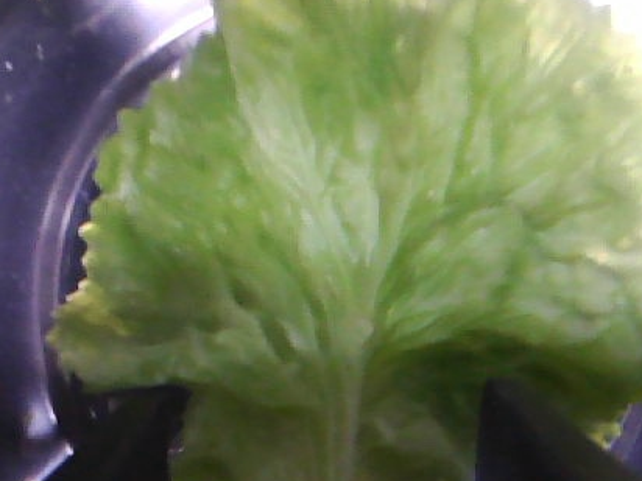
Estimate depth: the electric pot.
0.156 metres
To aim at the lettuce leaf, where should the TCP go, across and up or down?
Right by 0.014 metres, up by 0.038 metres
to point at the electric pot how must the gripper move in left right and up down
Left by 0.062 metres, up by 0.055 metres
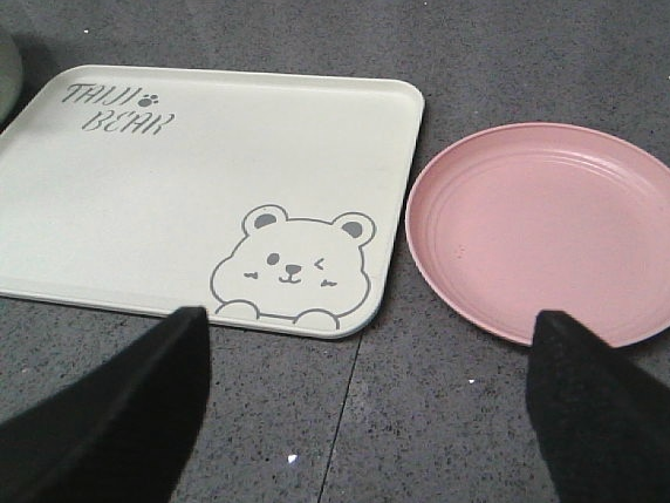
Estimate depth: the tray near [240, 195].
0.466 metres
